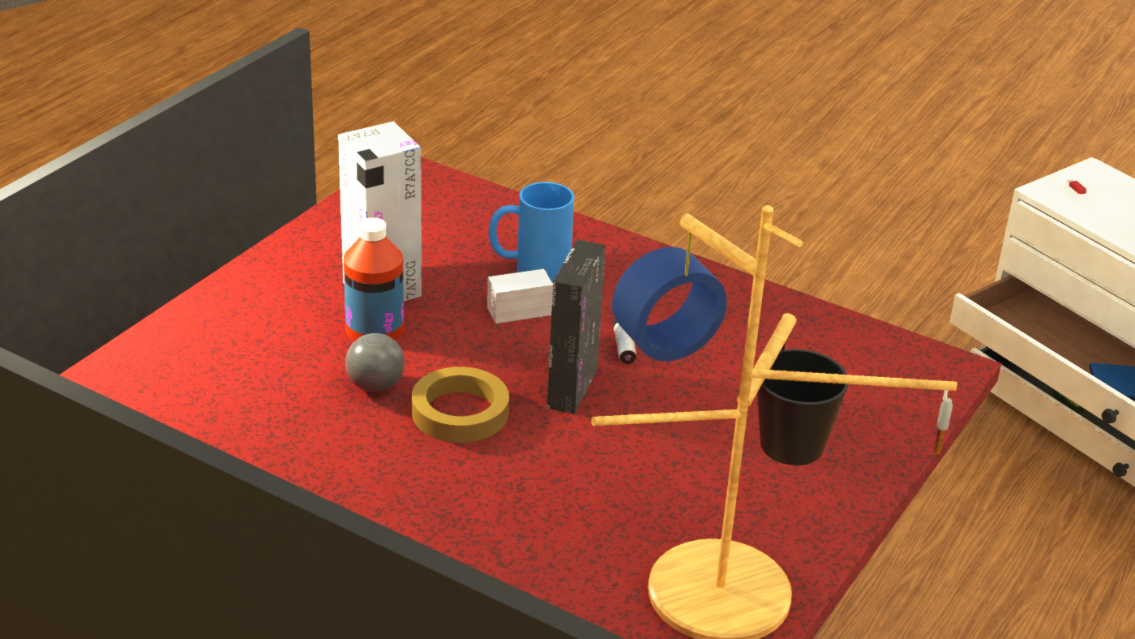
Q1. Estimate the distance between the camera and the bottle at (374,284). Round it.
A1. ~7 feet

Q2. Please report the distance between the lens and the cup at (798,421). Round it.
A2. ~5 feet

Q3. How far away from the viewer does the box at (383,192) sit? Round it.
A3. ~7 feet

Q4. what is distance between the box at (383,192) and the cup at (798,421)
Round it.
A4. ~2 feet

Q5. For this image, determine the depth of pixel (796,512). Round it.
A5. ~6 feet

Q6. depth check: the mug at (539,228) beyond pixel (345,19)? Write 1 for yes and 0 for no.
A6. 0

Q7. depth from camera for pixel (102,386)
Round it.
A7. ~6 feet

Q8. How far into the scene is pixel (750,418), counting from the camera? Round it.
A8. ~7 feet

